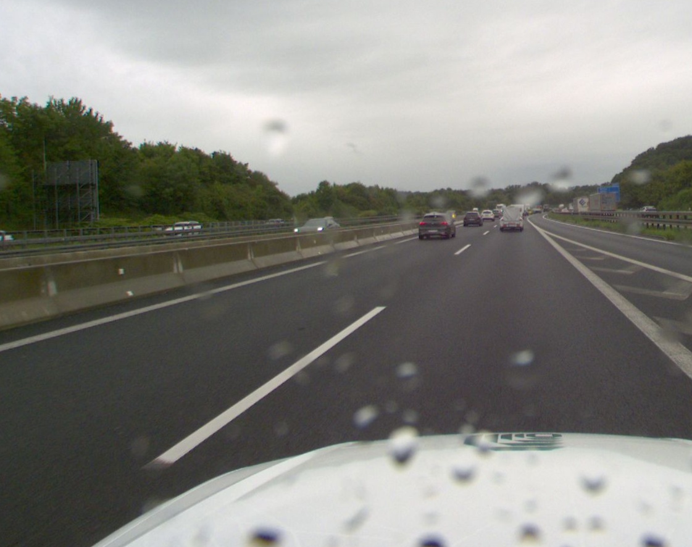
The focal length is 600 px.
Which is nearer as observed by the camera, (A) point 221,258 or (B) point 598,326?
(B) point 598,326

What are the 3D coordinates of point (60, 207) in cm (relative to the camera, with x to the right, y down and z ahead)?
(-2525, -649, 6460)

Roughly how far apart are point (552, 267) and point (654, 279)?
402cm

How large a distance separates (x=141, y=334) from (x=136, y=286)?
154 inches

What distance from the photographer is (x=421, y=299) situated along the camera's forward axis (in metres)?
10.5

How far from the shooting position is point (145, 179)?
82.2 m

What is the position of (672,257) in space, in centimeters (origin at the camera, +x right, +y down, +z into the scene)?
(982, -36, 1638)

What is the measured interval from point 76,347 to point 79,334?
3.54 feet

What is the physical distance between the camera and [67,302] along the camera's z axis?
1101cm

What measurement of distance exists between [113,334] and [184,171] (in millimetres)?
76187

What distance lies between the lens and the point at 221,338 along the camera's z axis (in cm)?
832

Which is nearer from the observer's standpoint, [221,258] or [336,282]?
[336,282]

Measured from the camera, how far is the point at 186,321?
31.9 feet

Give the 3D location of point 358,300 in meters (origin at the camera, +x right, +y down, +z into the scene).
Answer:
(0.33, 0.46, 10.77)

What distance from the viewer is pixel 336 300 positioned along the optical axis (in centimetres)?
1102

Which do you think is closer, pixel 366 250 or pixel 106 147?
pixel 366 250

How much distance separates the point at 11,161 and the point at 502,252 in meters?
51.1

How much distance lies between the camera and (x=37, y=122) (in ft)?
224

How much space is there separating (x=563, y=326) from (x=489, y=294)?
3243 mm

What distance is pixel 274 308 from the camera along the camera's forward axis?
34.7ft

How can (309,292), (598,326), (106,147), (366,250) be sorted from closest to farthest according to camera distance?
(598,326) → (309,292) → (366,250) → (106,147)

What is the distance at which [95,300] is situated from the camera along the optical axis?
11556 mm

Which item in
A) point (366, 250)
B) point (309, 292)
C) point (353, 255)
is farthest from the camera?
point (366, 250)
